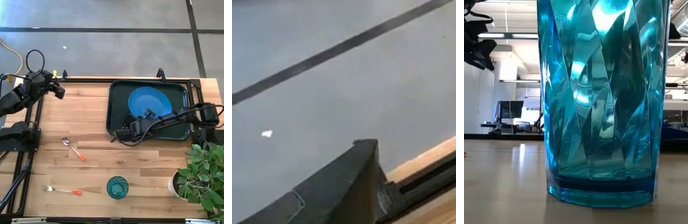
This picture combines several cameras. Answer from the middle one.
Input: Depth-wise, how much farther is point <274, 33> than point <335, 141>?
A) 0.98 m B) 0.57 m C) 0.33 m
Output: B
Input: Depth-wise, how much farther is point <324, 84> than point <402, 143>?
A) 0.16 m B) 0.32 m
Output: B
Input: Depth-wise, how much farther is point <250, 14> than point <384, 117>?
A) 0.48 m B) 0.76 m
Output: B
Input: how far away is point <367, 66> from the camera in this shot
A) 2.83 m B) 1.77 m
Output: B
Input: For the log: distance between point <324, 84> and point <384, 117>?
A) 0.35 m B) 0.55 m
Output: A
